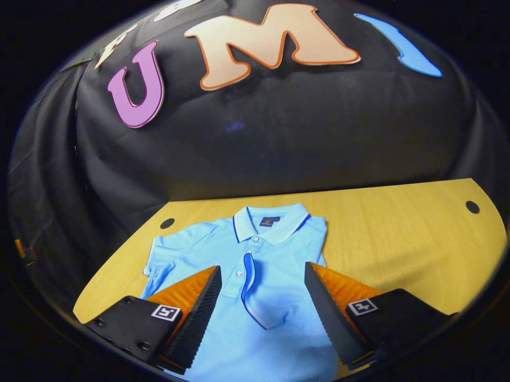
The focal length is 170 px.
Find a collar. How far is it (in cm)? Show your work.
Position in the image: (295, 214)
Edge pixels: (233, 227), (302, 223)
Size in the image = sqrt((302 - 233)**2 + (227 - 223)**2) = 69 px
True size ~ 14.9 cm
Distance from the camera = focal length * true size / size in the image = 170 * 14.9 / 69 = 36.7 cm
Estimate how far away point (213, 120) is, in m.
0.344
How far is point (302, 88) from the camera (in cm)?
26.7
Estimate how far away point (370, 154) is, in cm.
31.1
